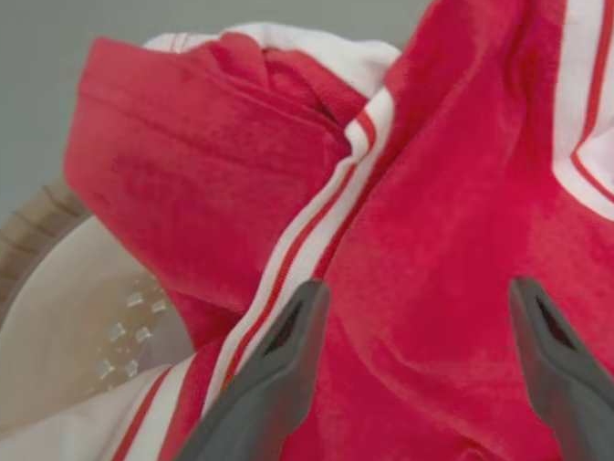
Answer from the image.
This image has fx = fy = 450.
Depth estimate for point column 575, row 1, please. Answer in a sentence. Point column 575, row 1 appears at a camera distance of 106 millimetres.
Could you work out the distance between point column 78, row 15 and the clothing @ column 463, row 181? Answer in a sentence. The distance of point column 78, row 15 from the clothing @ column 463, row 181 is about 324 millimetres.
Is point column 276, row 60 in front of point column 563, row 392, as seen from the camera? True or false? False
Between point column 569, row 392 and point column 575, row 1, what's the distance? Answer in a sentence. As the crow flies, point column 569, row 392 to point column 575, row 1 is 100 millimetres.
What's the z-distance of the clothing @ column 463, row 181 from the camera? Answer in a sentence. The clothing @ column 463, row 181 is at a depth of 129 millimetres.
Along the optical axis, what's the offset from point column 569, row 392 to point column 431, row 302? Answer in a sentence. Point column 431, row 302 is more remote from the camera than point column 569, row 392 by 66 millimetres.
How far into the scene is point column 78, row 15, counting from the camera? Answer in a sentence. In this image, the depth of point column 78, row 15 is roughly 348 millimetres.
